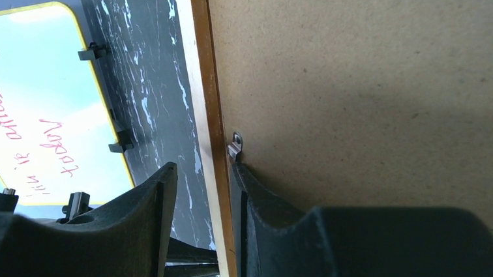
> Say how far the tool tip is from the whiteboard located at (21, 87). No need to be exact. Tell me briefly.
Right now, the whiteboard located at (21, 87) is 428 mm from the gripper tips.
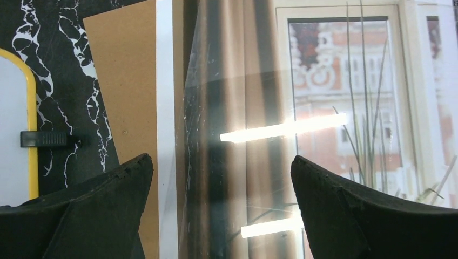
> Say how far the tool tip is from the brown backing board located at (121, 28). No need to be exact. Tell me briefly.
Right now, the brown backing board located at (121, 28) is 175 mm from the gripper tips.
